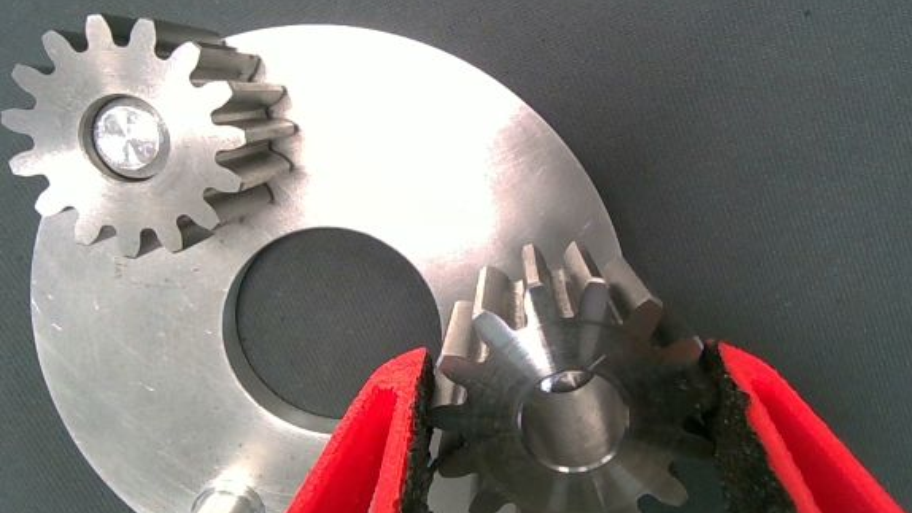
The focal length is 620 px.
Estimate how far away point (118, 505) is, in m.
0.153
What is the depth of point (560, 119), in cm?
13.7
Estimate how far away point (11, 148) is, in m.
0.135
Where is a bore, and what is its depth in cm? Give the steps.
Location: (127, 138)
Endpoints: (115, 172), (139, 102)
Apparent size = √((139 − 115)² + (172 − 102)²) = 74 px
Actual size ≈ 1.3 cm
Depth = focal length × actual size / apparent size = 620 × 1.3 / 74 = 10.9 cm
